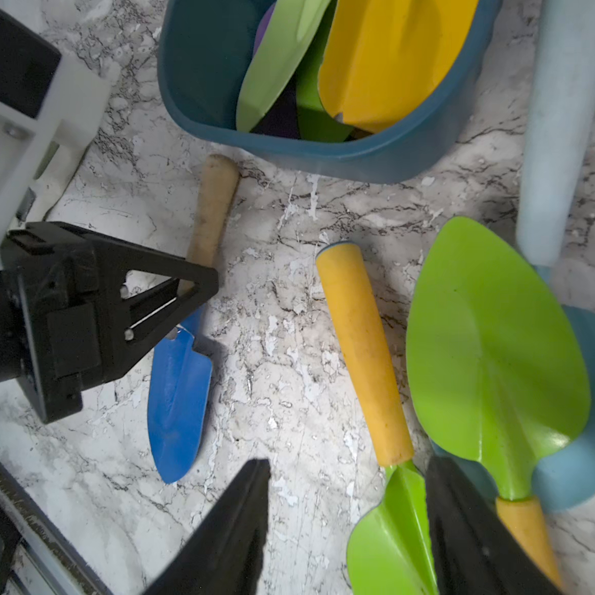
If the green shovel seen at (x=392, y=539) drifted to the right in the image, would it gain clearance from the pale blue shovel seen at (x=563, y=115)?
no

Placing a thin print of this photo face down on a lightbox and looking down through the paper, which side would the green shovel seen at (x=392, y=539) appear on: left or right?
left

